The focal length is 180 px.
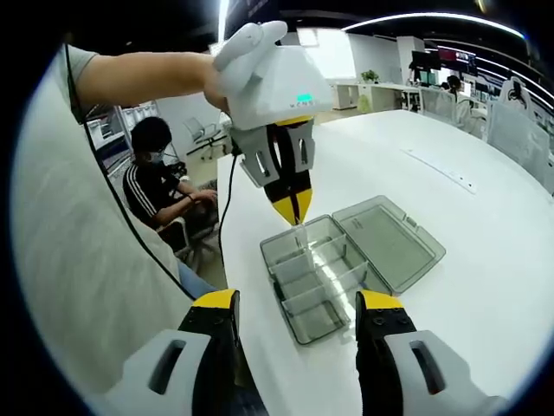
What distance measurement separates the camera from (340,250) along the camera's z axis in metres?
0.262

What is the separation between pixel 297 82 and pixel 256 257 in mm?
276

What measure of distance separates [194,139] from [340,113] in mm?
3278

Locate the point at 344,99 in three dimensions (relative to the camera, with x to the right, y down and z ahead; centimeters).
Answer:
(136.8, -279.6, 381.2)

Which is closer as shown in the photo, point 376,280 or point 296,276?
point 376,280

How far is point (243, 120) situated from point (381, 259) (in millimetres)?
247

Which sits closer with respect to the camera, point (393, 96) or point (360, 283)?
point (360, 283)

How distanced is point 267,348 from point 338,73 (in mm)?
5301

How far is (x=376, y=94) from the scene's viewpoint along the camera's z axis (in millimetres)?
2907

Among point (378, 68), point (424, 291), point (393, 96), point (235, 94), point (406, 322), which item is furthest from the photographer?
point (378, 68)

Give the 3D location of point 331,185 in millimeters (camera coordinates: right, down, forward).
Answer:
(98, -62, 421)

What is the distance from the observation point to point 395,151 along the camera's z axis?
0.495m

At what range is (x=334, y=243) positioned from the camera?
24.5 cm

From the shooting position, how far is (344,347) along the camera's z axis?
168 millimetres

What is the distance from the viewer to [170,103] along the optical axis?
296.3cm

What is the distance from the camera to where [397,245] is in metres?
0.246

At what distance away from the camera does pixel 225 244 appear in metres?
0.346

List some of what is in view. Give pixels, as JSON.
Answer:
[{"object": "clear compartment box", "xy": [316, 273]}, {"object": "thin clear divider", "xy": [300, 238]}]
